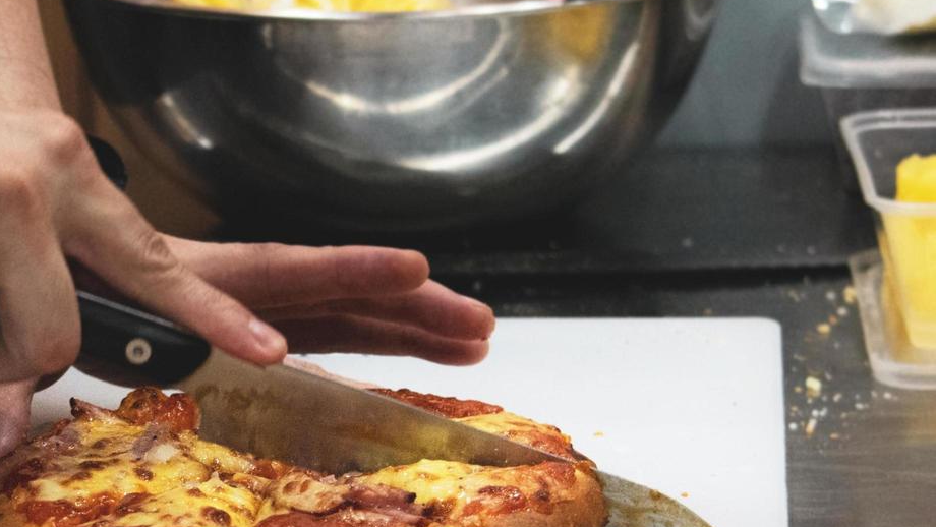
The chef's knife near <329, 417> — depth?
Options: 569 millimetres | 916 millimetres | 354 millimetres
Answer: 916 millimetres
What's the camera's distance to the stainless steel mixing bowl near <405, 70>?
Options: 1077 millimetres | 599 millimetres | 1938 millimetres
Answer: 1077 millimetres
